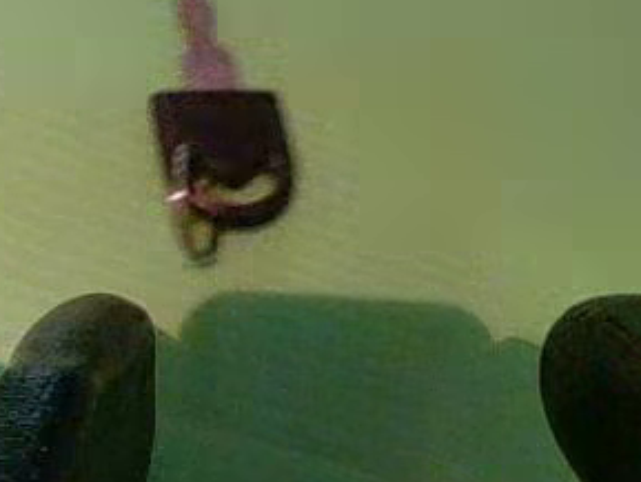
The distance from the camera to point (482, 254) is 13.8 cm.
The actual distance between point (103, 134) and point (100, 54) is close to 1.3 cm.
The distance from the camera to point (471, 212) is 14.0 cm.
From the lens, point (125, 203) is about 12.2 cm away.
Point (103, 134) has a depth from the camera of 12.4 cm.
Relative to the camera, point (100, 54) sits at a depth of 12.8 cm.
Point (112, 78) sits 12.7 cm from the camera.
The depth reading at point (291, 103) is 13.6 cm.
